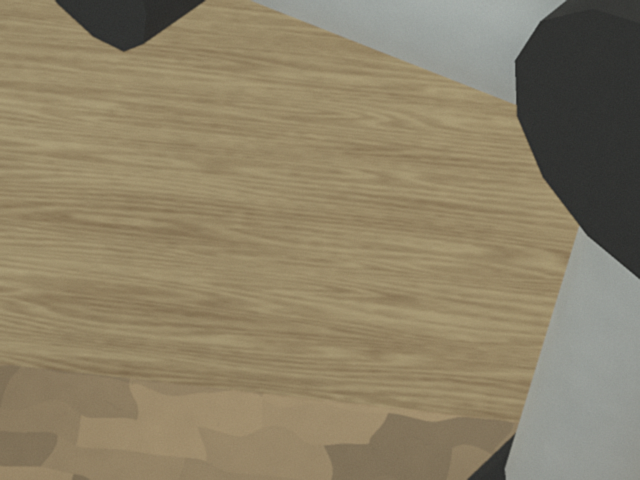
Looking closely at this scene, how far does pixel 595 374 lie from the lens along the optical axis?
0.449 metres

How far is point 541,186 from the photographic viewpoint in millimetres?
1695

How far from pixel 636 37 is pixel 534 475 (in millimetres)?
281

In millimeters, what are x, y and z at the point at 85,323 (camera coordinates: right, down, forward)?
(-275, 98, 1591)

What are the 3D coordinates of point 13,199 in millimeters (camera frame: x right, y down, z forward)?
(-380, -50, 1677)

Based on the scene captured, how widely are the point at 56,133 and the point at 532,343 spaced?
65.5cm

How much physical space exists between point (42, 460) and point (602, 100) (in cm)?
55.0

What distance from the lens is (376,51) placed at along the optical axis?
5.907 feet

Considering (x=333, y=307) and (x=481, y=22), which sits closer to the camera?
(x=481, y=22)

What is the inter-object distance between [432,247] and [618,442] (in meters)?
1.175

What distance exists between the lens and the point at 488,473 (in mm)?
614

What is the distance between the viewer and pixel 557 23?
0.320 m

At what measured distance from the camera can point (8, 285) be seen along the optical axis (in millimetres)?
1615

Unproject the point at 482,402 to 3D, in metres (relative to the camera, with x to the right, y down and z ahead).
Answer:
(0.185, 0.185, 1.545)

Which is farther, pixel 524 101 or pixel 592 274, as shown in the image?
pixel 592 274

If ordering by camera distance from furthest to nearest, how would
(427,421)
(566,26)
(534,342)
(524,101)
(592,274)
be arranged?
(534,342) > (427,421) > (592,274) > (524,101) > (566,26)

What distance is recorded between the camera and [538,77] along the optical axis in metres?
0.340

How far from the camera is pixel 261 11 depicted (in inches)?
72.17

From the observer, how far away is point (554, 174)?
0.362 meters

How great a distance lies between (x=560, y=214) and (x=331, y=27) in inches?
51.33

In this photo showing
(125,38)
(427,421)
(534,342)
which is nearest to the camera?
(125,38)

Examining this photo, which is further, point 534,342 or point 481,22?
point 534,342

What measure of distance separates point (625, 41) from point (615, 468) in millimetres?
231
